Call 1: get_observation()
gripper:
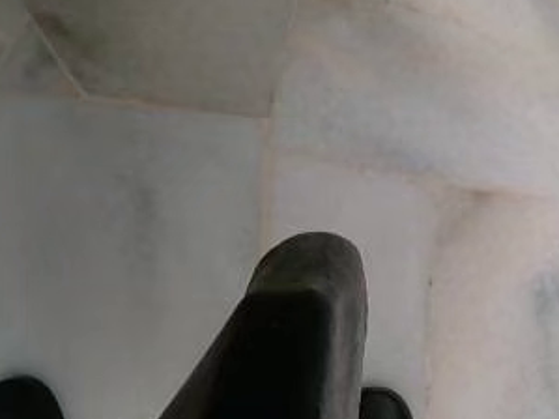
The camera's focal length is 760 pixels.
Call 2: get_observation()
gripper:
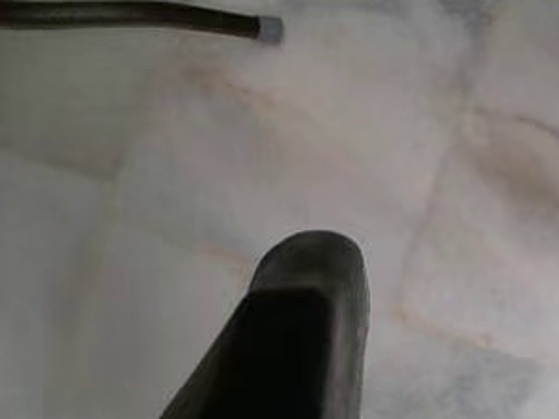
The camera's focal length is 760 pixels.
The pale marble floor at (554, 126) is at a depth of 0.667 meters.
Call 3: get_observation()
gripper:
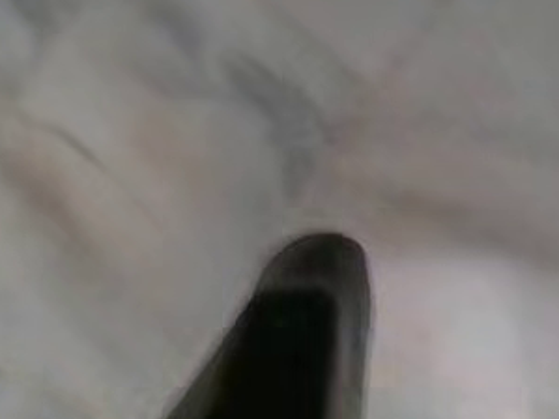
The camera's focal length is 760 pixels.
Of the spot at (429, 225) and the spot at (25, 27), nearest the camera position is the spot at (429, 225).
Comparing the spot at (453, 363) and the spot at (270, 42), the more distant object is the spot at (270, 42).
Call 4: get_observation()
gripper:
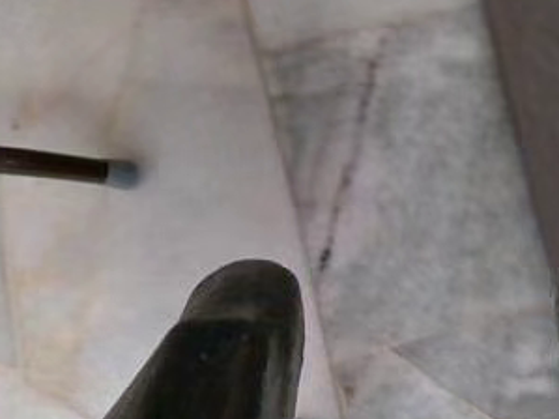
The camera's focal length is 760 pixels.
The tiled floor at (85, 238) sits 0.707 meters from the camera.
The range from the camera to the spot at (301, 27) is 0.728 meters.
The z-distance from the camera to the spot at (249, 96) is 0.719 meters.
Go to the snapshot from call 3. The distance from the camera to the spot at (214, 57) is 0.742 meters.
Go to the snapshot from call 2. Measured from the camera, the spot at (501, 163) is 0.668 meters away.
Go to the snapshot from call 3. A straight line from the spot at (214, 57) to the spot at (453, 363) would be 0.361 meters long.
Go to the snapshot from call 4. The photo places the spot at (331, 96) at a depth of 0.712 meters.
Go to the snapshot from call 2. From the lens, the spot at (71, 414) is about 0.681 meters away.
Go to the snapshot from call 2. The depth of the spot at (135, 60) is 0.736 meters.
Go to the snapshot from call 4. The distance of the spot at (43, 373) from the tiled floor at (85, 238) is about 0.120 meters.
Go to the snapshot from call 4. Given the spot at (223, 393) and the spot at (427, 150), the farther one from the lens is the spot at (427, 150).
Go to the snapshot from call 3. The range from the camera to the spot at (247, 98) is 0.725 meters.
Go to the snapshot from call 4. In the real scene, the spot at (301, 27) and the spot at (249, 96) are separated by 0.083 meters, point to point.
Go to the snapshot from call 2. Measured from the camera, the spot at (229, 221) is 0.694 meters away.
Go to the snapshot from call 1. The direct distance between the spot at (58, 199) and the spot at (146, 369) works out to 0.167 meters.
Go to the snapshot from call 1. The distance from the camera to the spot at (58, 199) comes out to 0.706 meters.
